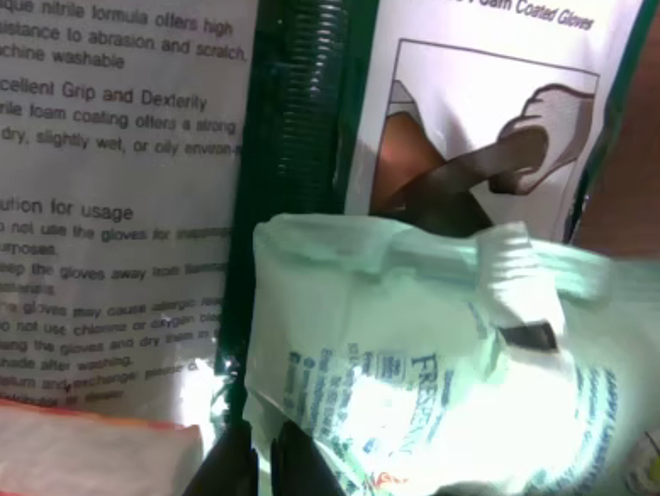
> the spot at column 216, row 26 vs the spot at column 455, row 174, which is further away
the spot at column 455, row 174
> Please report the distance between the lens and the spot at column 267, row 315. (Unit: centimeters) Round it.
9 cm
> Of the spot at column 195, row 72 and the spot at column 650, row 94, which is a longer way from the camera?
the spot at column 650, row 94
